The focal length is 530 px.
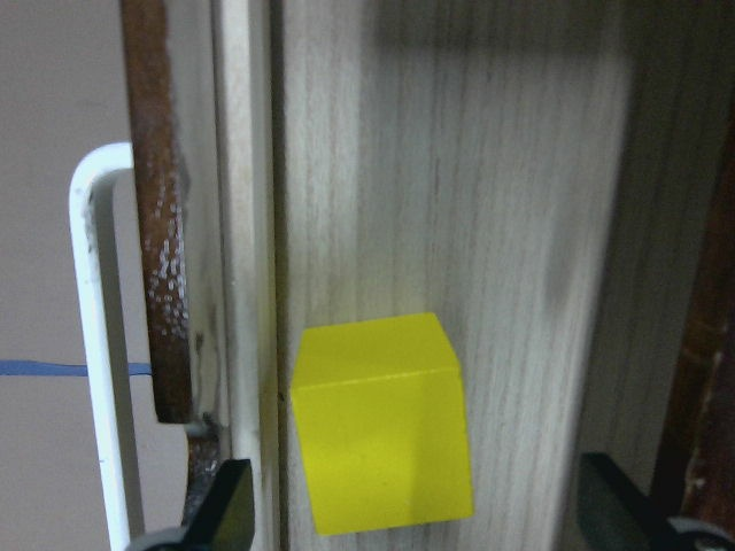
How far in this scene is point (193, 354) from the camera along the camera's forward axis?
12.5 centimetres

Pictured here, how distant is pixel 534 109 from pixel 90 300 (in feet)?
0.505

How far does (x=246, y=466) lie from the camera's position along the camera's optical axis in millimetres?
141

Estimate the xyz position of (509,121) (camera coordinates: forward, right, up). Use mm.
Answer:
(180, 47, 53)

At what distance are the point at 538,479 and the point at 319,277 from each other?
0.403ft

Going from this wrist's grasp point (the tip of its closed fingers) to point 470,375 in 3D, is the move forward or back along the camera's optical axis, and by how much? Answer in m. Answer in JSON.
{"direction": "forward", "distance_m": 0.044}

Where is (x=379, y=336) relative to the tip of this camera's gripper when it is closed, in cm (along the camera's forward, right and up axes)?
(1.9, -0.9, 3.8)

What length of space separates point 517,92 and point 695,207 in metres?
0.079

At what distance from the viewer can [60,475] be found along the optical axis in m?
0.341

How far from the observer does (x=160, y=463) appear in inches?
13.54

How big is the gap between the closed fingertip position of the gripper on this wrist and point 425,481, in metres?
0.005

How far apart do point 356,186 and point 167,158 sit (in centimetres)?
8.1

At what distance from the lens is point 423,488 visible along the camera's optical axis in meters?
0.159

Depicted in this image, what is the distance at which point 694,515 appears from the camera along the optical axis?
0.397 feet

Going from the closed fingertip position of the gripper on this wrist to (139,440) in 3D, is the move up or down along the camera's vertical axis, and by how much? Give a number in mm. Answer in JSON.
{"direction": "down", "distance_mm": 46}

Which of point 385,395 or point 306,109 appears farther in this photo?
point 306,109

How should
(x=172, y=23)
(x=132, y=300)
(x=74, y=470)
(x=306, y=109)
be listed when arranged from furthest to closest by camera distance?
(x=74, y=470)
(x=132, y=300)
(x=306, y=109)
(x=172, y=23)

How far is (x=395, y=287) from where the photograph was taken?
19.3 cm

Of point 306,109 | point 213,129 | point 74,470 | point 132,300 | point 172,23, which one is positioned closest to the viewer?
point 172,23

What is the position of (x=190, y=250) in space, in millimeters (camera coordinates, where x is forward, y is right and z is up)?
(120, -41, 6)

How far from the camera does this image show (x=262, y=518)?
0.174 m

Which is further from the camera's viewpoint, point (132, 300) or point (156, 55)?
point (132, 300)

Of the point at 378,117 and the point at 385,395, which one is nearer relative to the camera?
the point at 385,395

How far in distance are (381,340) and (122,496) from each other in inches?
3.96

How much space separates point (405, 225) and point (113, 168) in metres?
0.094

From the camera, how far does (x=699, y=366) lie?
0.114m

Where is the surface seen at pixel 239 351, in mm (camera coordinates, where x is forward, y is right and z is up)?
(155, -38, -22)
